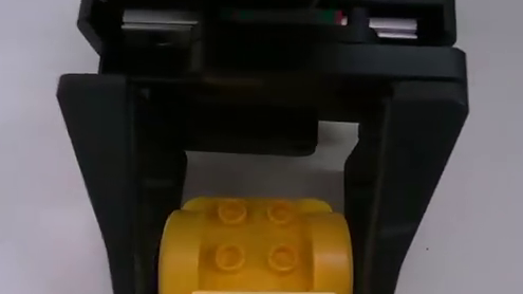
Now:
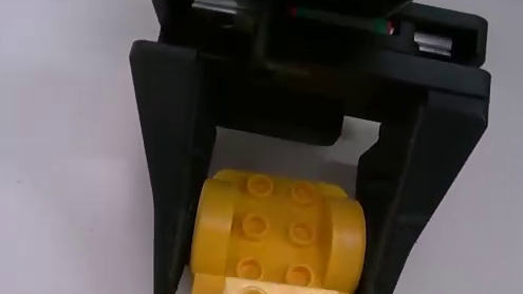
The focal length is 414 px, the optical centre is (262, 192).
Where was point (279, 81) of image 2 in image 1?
[228, 99]
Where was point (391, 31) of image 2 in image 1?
[343, 21]
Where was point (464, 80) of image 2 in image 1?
[432, 64]
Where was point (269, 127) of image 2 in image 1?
[243, 147]
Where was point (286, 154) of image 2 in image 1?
[271, 172]
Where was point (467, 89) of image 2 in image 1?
[437, 72]
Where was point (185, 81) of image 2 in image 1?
[124, 116]
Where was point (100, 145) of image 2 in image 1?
[78, 192]
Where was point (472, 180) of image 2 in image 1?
[480, 168]
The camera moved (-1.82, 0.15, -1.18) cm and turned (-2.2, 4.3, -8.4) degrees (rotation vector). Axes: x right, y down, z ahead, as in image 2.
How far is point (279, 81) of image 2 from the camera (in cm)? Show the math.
Match in image 1: (228, 99)
Lens distortion: small
Corrected for the turn = (228, 99) rotated by (2.2, -4.3, 8.4) degrees = (212, 75)
Parallax in x = 212 − 279 = -67 px
Pixels from centre = 212 − 262 = -50 px
Depth = (focal length × move right − pixels from centre × move ahead) ÷ parallax = (414 × (-1.82) − (-50) × (-1.18)) ÷ (-67) = (-753.48 − 59) ÷ (-67) = -812.48 ÷ (-67) = 12.1 cm
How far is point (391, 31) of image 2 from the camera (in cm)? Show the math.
Match in image 1: (343, 21)
Lens distortion: small
Corrected for the turn = (343, 21) rotated by (2.2, -4.3, 8.4) degrees = (337, 16)
Parallax in x = 337 − 391 = -54 px
Pixels from centre = 337 − 262 = 75 px
Depth = (focal length × move right − pixels from centre × move ahead) ÷ parallax = (414 × (-1.82) − 75 × (-1.18)) ÷ (-54) = (-753.48 − (-88.5)) ÷ (-54) = -664.98 ÷ (-54) = 12.3 cm
